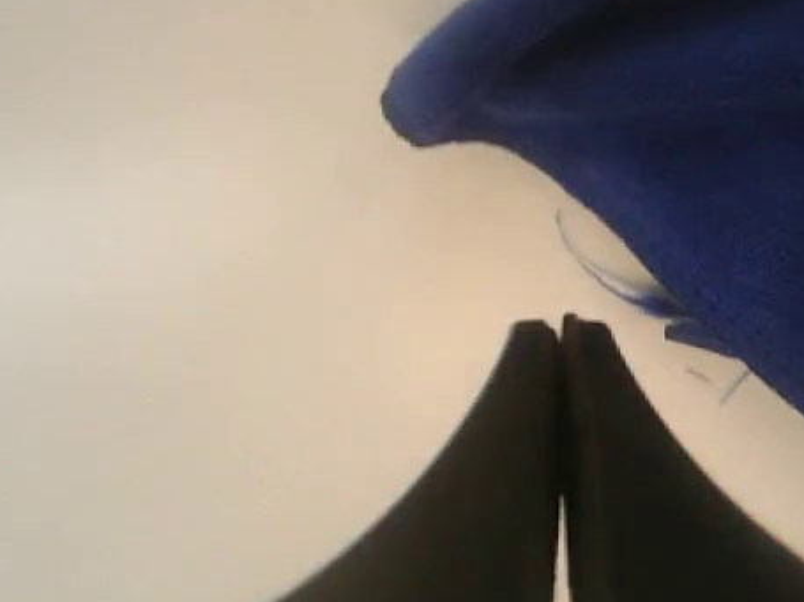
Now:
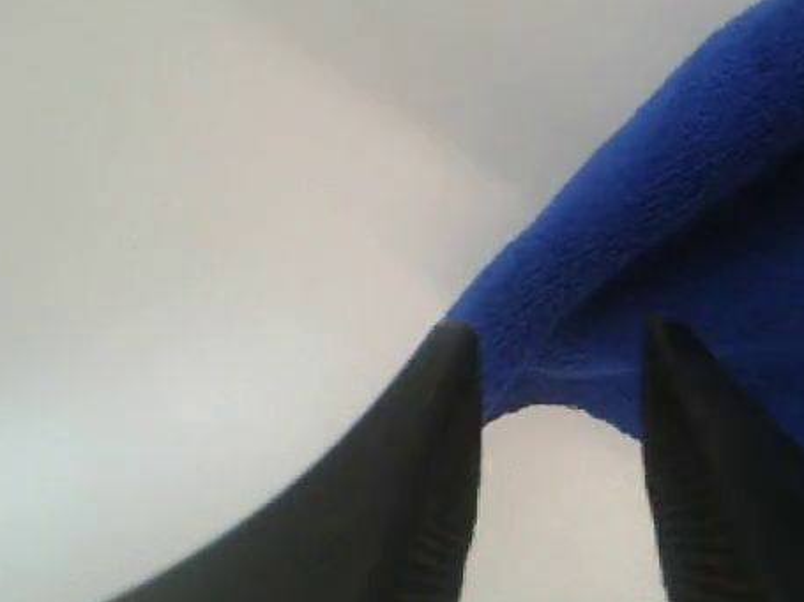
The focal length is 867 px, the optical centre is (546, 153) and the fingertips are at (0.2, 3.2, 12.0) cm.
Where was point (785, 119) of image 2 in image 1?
out of view
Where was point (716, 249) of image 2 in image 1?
[644, 14]
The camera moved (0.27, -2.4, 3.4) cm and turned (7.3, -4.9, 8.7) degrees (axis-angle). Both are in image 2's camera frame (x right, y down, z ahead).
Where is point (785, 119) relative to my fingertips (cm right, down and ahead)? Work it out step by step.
In image 1: out of view, so can't triangulate
Depth ≈ 12.8 cm
Right of the camera = (x - centre x) * depth / focal length = (785 - 546) * 12.8 / 867 = 3.5 cm
Down from the camera = (y - centre y) * depth / focal length = (119 - 153) * 12.8 / 867 = -0.5 cm
Offset = (right, down, depth) - fingertips = (3.5, -0.5, 12.8) - (0.2, 3.2, 12.0) = (3.3, -3.7, 0.8) cm
Is that point where the fingertips would close? no
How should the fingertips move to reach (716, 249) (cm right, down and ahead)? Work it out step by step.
In image 1: (644, 14)
Lens distortion: small
Without the rotation = (644, 14) rotated by (-7.3, 4.9, -8.7) degrees = (704, 105)
Shift in y = 105 - 249 = -144 px
Pixels from centre = 105 - 153 = -48 px
Depth = (focal length * move down - pixels from centre * move ahead) / shift = (867 * (-2.4) - (-48) * 3.4) / (-144) = (-2080.8 - (-163.2)) / (-144) = -1917.6 / (-144) = 13.3 cm
Right of the camera = (x - centre x) * depth / focal length = (716 - 546) * 13.3 / 867 = 2.6 cm
Down from the camera = (y - centre y) * depth / focal length = (249 - 153) * 13.3 / 867 = 1.5 cm
Offset = (right, down, depth) - fingertips = (2.6, 1.5, 13.3) - (0.2, 3.2, 12.0) = (2.4, -1.7, 1.3) cm
Is that point where the fingertips would close? no
